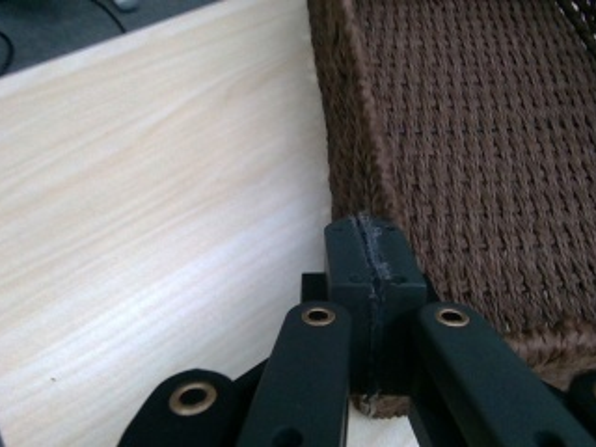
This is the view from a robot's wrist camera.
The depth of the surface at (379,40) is 33.5 cm.
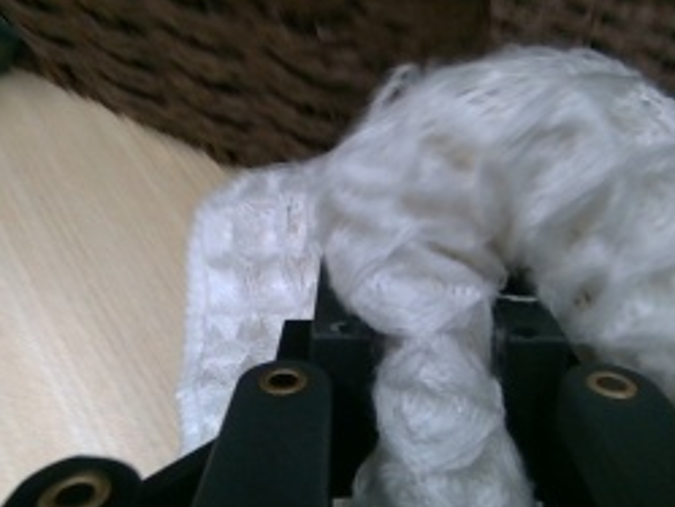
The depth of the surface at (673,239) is 7.5 cm.
